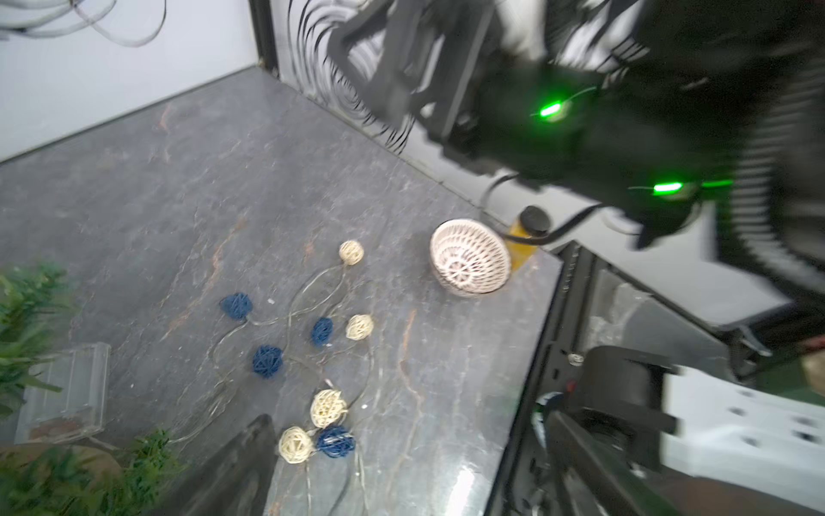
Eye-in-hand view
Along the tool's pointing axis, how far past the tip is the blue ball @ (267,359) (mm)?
167 mm
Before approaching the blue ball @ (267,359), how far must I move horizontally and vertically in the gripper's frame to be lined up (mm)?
left 150 mm, then down 136 mm
